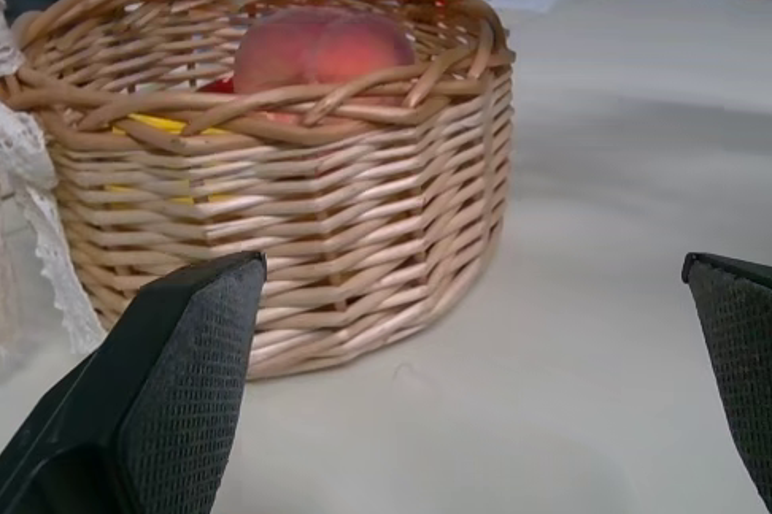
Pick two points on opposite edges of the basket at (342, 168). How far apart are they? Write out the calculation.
Real span ≈ 16.1 cm
Edge pixels: (56, 187), (511, 157)
Span in pixels = √((511 - 56)² + (187 - 157)²) = 456 px
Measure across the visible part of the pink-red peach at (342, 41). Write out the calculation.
Real span ≈ 6.4 cm
Edge pixels: (235, 54), (407, 34)
Span in pixels = √((407 - 235)² + (54 - 34)²) = 173 px
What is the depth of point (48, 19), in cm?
24.2
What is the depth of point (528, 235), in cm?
28.5
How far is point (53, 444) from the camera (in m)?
0.056
